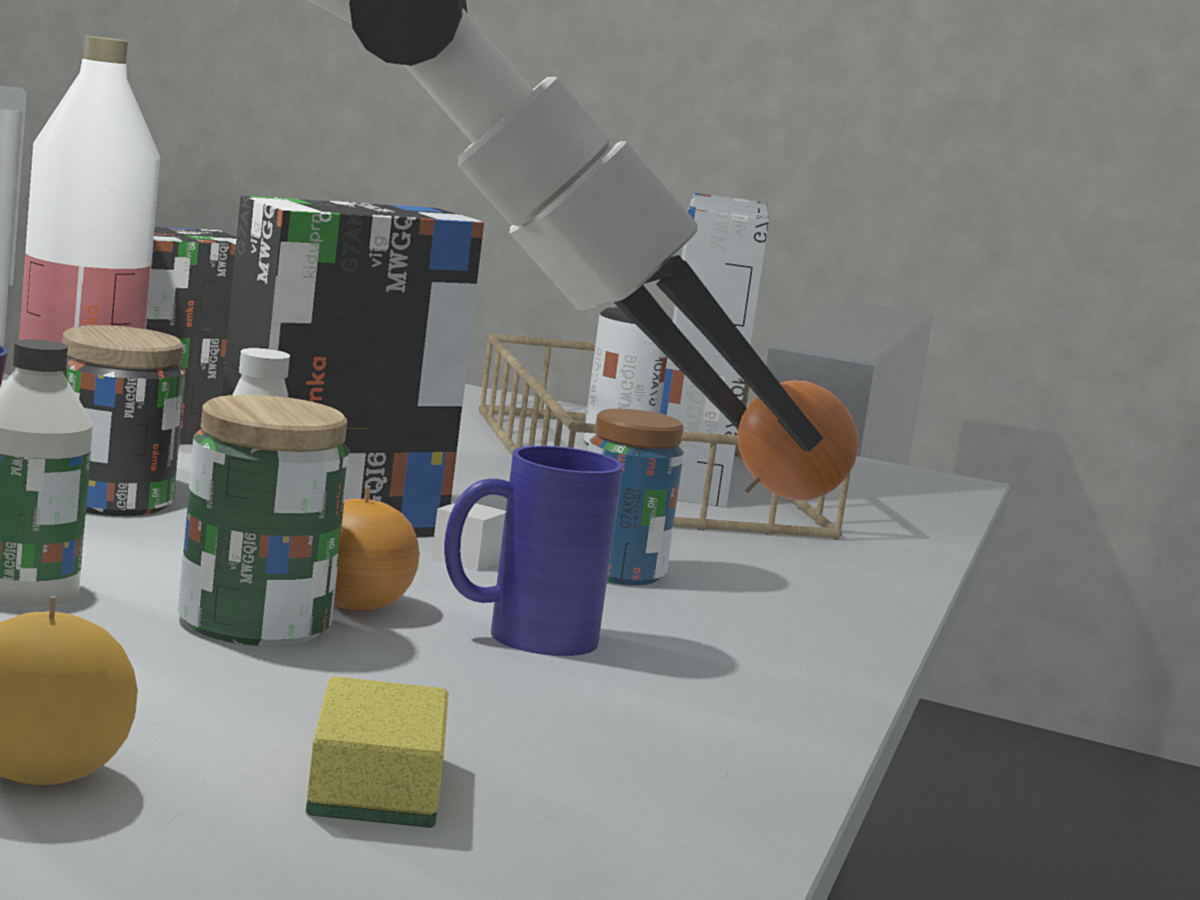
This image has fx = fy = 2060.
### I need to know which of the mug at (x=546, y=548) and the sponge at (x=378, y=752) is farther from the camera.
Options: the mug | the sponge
the mug

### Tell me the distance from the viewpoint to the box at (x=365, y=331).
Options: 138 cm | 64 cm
138 cm

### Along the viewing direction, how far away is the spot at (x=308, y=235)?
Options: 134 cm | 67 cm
134 cm

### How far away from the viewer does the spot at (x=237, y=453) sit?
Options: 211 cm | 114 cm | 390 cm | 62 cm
114 cm

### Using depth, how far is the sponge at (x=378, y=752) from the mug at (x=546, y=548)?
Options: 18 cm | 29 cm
29 cm

